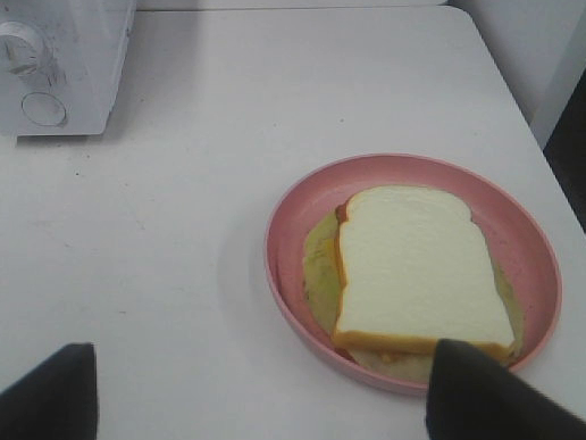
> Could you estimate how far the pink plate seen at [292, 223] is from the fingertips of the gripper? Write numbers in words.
Thirty-three centimetres
